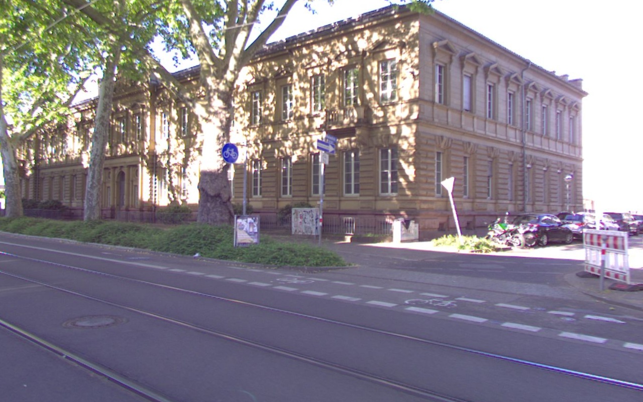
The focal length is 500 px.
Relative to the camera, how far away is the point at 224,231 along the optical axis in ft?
51.6

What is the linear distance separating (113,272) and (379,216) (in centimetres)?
1496

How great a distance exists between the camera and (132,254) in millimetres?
16345

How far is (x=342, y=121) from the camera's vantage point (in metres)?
24.5

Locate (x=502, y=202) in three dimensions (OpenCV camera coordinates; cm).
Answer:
(1019, 8, 2897)

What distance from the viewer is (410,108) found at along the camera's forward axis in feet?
75.6

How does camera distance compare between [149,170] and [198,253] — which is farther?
[149,170]

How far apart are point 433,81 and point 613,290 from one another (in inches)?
616

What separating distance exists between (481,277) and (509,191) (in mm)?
20185

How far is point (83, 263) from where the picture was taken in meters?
12.7

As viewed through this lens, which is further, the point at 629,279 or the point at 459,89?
the point at 459,89

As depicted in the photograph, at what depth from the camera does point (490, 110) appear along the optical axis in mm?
28800

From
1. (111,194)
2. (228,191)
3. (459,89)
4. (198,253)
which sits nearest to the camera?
(198,253)

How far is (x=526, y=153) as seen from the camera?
31710mm

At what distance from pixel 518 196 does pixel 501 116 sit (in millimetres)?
4869

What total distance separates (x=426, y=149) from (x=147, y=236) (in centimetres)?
1283

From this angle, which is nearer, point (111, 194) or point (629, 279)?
point (629, 279)

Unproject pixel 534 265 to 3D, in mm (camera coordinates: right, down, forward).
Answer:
(5935, 1746, 14409)

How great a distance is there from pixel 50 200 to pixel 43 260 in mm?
41702

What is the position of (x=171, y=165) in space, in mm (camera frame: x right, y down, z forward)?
(-10923, -2524, 35626)

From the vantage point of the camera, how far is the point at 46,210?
43.2 m

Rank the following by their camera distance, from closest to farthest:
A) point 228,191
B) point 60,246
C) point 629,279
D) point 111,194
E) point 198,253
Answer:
point 629,279, point 198,253, point 228,191, point 60,246, point 111,194

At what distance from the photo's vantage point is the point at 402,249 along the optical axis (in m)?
19.2
